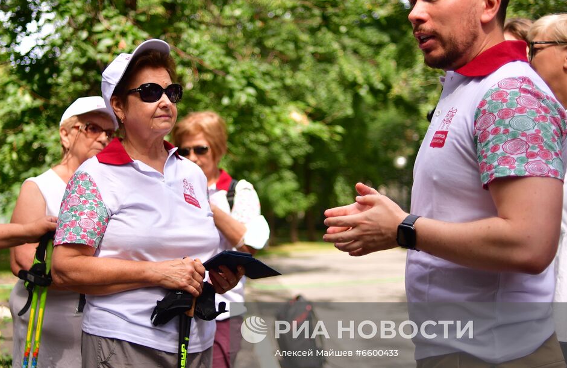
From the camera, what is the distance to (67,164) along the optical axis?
12.1ft

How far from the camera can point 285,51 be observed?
1137 centimetres

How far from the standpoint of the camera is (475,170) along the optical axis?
6.69 ft

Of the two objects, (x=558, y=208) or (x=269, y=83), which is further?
(x=269, y=83)

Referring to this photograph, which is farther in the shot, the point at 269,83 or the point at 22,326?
the point at 269,83

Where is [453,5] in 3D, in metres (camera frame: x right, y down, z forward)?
(0.49, -0.52, 2.15)

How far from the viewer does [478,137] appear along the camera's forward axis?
1995mm

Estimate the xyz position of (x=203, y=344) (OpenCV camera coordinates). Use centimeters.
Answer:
(-30, 60, 273)

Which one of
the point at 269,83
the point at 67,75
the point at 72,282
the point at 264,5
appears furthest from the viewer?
the point at 264,5

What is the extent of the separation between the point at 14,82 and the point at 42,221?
353cm

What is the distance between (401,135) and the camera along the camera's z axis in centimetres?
3293

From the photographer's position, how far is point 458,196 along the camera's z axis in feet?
6.83

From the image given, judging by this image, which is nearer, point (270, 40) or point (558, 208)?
point (558, 208)

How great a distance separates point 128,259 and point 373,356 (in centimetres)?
102

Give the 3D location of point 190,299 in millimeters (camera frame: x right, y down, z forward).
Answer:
(-325, 402, 2537)

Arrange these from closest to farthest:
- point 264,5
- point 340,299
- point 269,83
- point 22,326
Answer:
point 22,326 → point 269,83 → point 264,5 → point 340,299

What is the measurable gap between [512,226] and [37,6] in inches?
211

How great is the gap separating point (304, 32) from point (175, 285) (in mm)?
8940

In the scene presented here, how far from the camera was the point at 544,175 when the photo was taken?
189cm

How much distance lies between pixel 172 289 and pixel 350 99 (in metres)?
17.0

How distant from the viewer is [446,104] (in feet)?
7.30

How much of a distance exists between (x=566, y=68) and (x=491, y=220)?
1.49 m

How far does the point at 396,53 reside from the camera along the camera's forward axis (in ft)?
75.4
